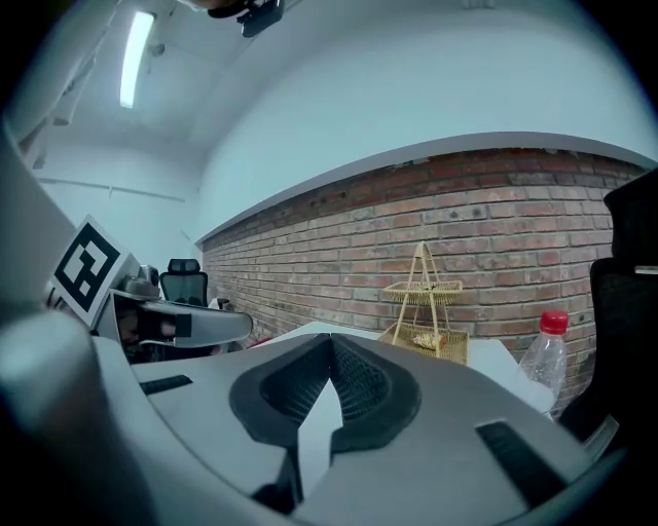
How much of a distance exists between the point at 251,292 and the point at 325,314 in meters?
0.715

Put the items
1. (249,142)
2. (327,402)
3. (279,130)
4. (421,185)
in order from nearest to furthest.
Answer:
(327,402) < (421,185) < (279,130) < (249,142)

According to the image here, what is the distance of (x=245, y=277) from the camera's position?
3.930ft

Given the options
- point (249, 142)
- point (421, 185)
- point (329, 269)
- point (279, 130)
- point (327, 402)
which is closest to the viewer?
point (327, 402)

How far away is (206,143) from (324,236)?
3.202m

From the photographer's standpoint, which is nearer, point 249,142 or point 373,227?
point 373,227

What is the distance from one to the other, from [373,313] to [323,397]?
0.399 m

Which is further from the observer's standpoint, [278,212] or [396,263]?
[278,212]

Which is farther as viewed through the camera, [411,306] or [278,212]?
[278,212]

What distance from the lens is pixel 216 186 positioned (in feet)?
4.765

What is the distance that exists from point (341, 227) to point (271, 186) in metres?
0.485

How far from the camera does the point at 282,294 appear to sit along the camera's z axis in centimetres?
92.5

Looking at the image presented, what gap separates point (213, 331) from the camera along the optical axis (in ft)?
0.305

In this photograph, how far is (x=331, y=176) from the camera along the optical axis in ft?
2.101

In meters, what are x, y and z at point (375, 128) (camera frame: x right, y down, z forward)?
(0.177, -0.496, 0.488)

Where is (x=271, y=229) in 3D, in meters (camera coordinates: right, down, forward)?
(-0.390, -0.190, 1.008)

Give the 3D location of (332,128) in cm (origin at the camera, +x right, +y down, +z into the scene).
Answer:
(1.3, -59.2, 59.8)

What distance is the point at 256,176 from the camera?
931mm

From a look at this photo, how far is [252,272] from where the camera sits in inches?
44.65

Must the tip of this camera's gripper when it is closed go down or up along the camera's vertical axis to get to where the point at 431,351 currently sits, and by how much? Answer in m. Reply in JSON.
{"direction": "down", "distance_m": 0.213}

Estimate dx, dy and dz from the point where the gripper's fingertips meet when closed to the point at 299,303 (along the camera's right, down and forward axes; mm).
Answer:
(-161, 203, 733)

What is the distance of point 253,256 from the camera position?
1.134 meters

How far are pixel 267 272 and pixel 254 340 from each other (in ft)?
2.027

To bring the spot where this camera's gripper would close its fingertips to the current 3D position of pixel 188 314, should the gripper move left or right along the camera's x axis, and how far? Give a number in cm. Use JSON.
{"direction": "left", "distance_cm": 8.9}

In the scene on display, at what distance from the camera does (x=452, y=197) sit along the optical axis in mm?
458

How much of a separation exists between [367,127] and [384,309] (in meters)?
0.733

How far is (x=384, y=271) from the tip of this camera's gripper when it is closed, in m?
0.538
